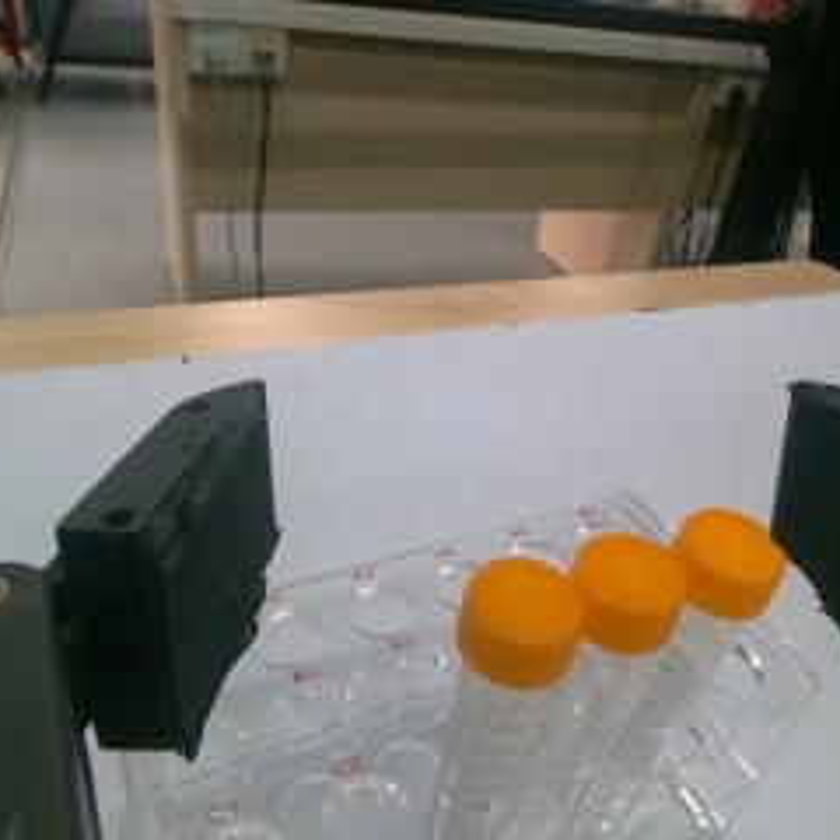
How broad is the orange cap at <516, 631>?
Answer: 19 mm.
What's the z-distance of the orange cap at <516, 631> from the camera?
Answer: 121 mm.
